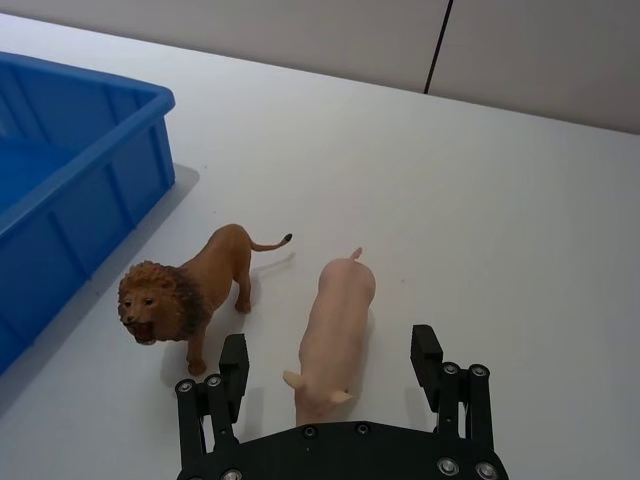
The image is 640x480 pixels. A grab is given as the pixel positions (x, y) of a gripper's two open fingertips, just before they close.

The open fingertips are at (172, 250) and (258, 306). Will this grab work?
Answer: Yes

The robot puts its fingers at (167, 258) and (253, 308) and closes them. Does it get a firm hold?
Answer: Yes

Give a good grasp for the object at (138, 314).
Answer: [[157, 259], [257, 316]]

